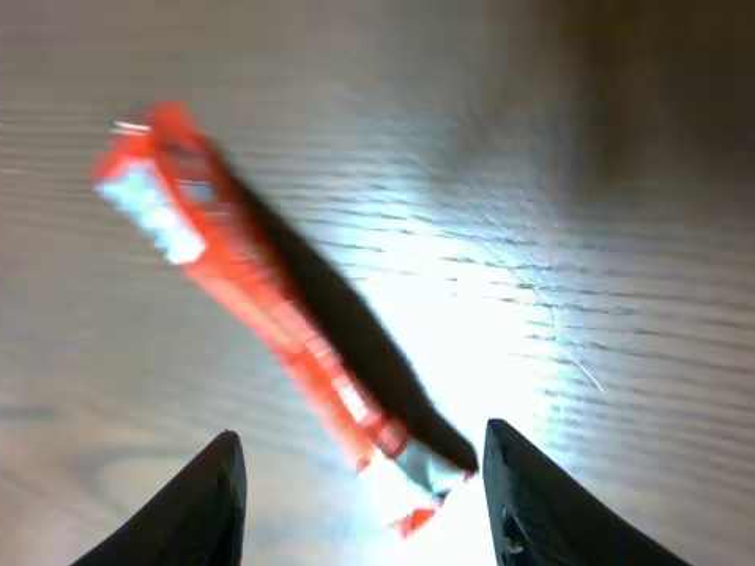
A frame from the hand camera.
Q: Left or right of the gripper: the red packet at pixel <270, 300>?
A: left
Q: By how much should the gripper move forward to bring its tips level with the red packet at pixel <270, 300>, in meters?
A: approximately 0.059 meters
